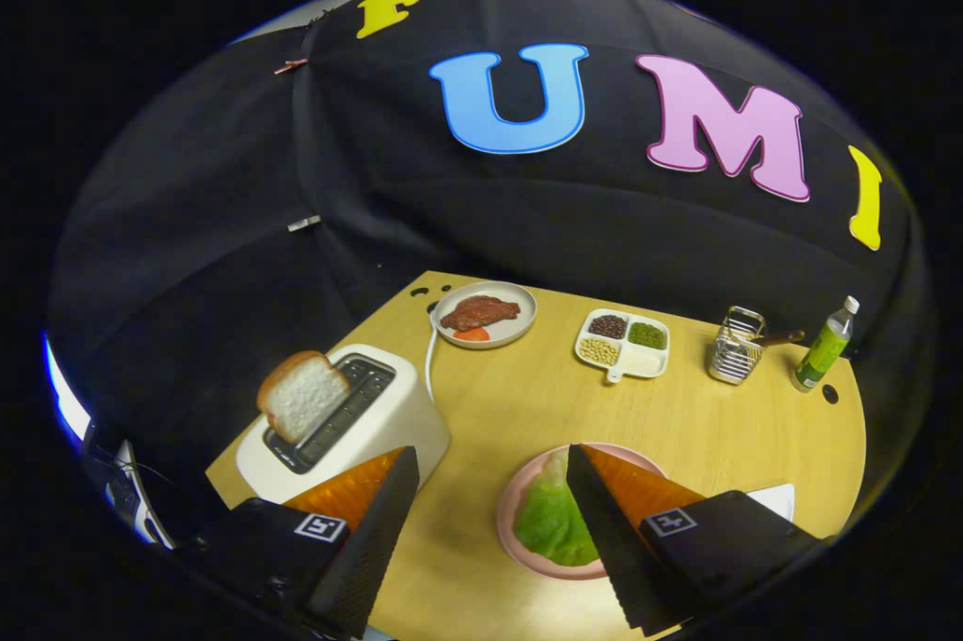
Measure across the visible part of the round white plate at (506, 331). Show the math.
Actual size: about 21.0 cm
Edges: (431, 315), (535, 315)
Apparent size = 535 - 431 = 104 px
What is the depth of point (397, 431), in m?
0.25
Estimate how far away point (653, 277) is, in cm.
58.3
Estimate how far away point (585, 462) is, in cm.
12.5
